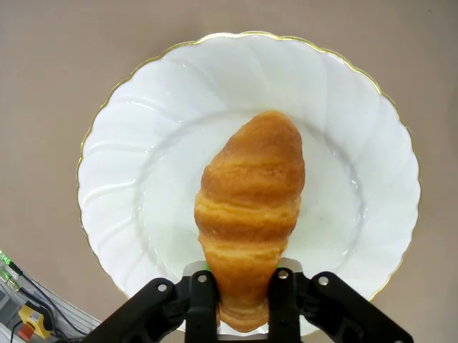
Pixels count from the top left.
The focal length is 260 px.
measured depth of the croissant:
10.5 centimetres
measured depth of the white plate:
14.1 centimetres
the croissant breadth:
4.5 centimetres
the croissant actual length:
8.8 centimetres
distance the white plate near (129, 164) to the croissant near (250, 200):
7.7 centimetres
